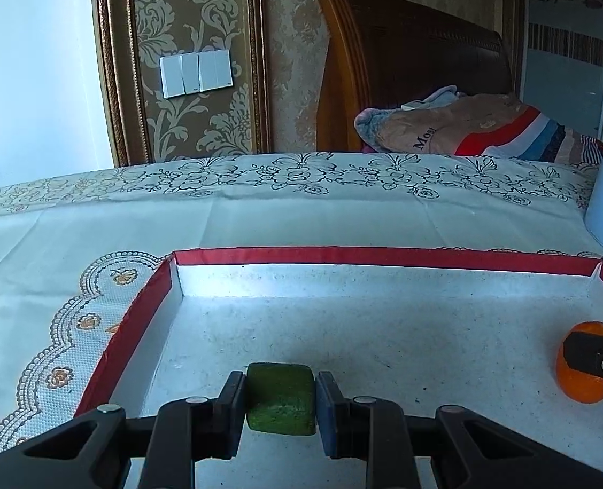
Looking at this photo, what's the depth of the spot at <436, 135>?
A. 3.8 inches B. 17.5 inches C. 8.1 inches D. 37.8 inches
D
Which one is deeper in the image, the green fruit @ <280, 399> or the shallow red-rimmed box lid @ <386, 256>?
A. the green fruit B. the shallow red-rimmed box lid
B
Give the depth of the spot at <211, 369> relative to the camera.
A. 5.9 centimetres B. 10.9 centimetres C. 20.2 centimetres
C
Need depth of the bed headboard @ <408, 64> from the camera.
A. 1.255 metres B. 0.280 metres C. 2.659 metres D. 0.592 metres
A
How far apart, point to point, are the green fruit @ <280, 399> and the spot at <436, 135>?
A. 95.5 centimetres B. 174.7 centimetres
A
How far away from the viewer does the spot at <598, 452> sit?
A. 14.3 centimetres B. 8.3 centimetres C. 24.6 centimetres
A
